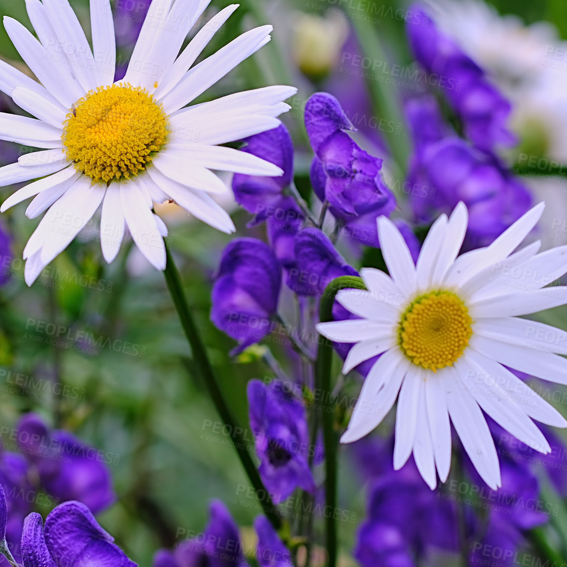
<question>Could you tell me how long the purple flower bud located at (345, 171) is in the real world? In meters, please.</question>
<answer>~0.035 meters</answer>
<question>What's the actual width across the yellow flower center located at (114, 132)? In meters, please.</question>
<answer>~0.023 meters</answer>
